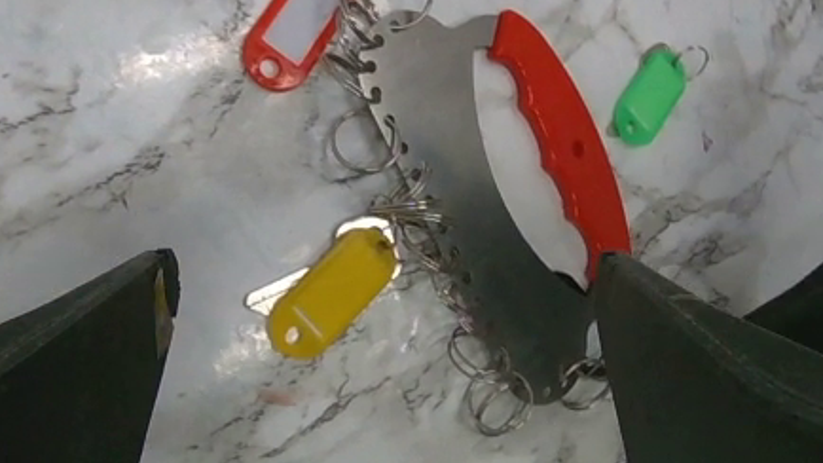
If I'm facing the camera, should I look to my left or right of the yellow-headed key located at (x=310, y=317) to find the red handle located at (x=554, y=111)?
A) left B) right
A

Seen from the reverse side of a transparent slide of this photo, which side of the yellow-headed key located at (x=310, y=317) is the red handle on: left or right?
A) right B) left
B

